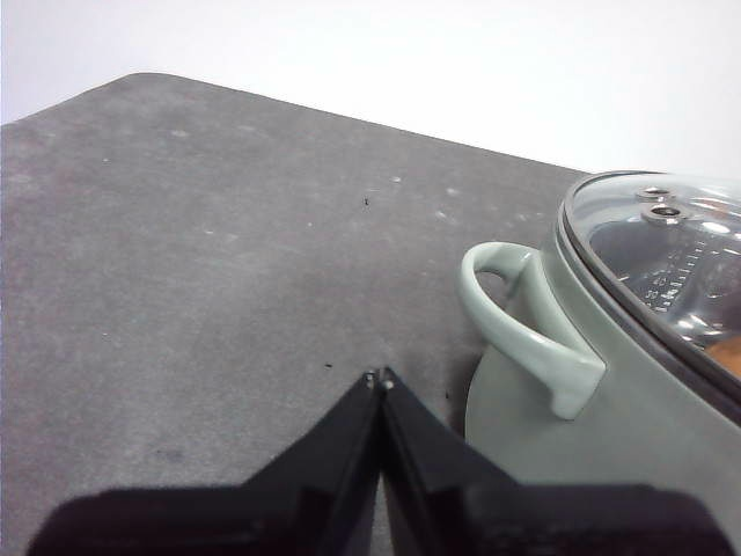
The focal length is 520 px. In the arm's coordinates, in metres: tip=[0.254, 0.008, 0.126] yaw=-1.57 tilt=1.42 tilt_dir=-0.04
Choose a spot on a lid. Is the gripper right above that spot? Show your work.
Lid: pixel (660, 249)
Spot straight below the gripper: below the image
Offset right in the image ≈ 0.152 m
Offset up in the image ≈ 0.145 m
Image right, in the arm's axes = (cos(yaw), sin(yaw)) = (cos(-1.57), sin(-1.57)) = (0.001, -1.000)
Image up, in the arm's axes = (-sin(yaw), cos(yaw)) = (1.000, 0.001)
Move = offset right * image right + offset up * image up = 0.152 * (0.001, -1.000) + 0.145 * (1.000, 0.001) = (0.145, -0.152) m
New position = tip + move = (0.254, 0.008) + (0.145, -0.152) = (0.399, -0.144) m
Length of the move = sqrt(0.145^2 + (-0.152)^2) = 0.210 m
Lined up (within 0.02 m)? 0.210 >= 0.02, so no
